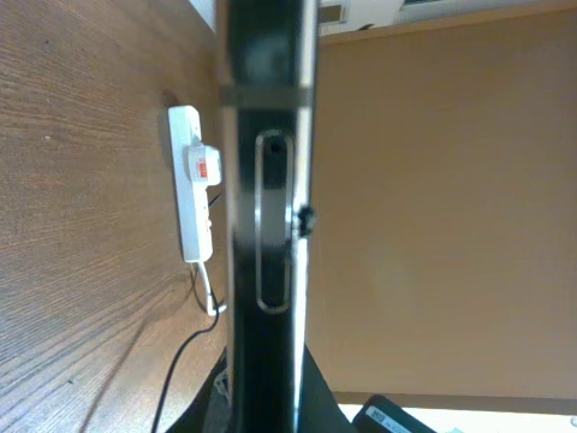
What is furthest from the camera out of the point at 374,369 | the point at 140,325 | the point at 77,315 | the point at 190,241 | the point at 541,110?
the point at 374,369

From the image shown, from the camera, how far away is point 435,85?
85.9cm

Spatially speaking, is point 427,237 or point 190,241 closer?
point 190,241

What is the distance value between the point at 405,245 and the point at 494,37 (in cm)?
48.2

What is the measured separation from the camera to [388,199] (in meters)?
0.892

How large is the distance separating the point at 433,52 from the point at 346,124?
23.8 centimetres

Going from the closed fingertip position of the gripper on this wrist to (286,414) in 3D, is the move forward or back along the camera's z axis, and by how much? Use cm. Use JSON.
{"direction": "back", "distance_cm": 3.4}

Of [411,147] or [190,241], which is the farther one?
[411,147]

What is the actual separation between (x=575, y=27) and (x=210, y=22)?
74.6 centimetres

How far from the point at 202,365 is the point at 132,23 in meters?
0.447

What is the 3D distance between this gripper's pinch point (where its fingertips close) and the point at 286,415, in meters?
0.035

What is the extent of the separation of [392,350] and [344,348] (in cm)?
11.2

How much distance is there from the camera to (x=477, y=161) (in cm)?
86.5

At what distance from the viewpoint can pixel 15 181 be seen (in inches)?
9.28

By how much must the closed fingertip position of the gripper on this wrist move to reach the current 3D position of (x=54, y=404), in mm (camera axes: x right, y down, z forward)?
(-153, 93, 159)

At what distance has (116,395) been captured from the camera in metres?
0.328

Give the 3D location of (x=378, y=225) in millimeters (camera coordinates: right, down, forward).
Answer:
(204, 21, 901)

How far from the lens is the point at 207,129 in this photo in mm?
670

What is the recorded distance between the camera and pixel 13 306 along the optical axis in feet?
0.744

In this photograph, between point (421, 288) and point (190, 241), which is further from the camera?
point (421, 288)

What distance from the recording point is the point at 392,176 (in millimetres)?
886

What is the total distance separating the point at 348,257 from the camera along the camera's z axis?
0.916 m

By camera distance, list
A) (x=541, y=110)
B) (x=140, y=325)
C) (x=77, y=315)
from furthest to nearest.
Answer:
(x=541, y=110), (x=140, y=325), (x=77, y=315)

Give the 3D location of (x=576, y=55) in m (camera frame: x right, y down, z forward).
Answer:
(0.600, -0.334, 0.827)

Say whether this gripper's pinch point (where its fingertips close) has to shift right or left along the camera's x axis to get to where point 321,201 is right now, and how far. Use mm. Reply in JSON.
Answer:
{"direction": "right", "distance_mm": 80}

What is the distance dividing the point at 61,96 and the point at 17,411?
0.713 ft

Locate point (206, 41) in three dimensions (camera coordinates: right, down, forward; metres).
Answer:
(-0.150, -0.319, 0.705)
